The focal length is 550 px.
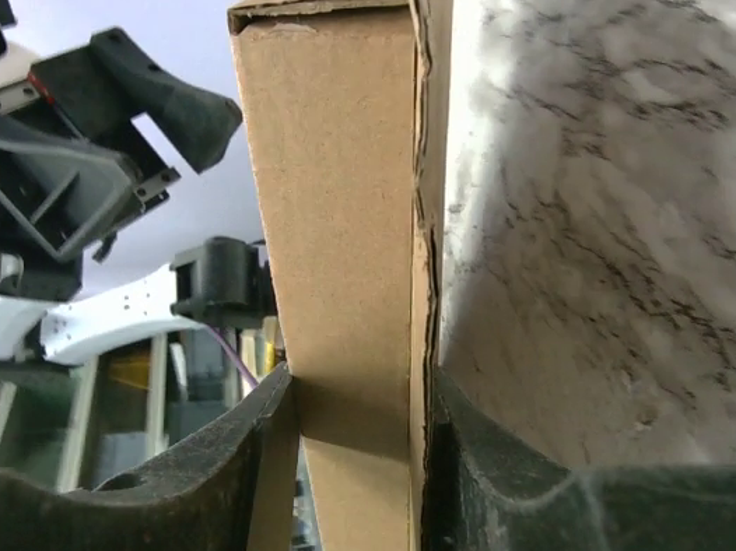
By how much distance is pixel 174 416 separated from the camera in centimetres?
265.4

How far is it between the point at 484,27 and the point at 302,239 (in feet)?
0.562

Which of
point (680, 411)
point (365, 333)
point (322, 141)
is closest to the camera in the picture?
point (322, 141)

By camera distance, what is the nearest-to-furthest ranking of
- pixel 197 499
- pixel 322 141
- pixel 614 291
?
1. pixel 197 499
2. pixel 322 141
3. pixel 614 291

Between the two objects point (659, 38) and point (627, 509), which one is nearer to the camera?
point (627, 509)

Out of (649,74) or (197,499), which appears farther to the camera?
(649,74)

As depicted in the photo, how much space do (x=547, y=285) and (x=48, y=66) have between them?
1.016 feet

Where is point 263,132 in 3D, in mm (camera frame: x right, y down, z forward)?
(-18, -25, 97)

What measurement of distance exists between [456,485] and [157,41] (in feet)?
2.441

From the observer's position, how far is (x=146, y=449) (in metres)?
2.615

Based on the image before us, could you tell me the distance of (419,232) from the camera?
0.321ft

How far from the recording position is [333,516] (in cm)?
15.9

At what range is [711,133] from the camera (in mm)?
127

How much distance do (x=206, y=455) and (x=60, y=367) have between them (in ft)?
2.076

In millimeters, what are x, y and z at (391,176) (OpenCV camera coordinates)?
(4, -17, 95)

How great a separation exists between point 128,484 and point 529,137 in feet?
0.587

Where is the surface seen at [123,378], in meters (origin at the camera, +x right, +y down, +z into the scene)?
(-1.292, 0.546, 2.920)

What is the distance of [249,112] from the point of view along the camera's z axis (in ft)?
0.314

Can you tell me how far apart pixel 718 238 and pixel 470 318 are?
0.459 feet

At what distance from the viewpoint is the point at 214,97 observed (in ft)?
1.017

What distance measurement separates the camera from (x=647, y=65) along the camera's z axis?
146 millimetres

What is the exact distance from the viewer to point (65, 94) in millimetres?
329

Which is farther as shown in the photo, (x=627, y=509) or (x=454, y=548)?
(x=454, y=548)
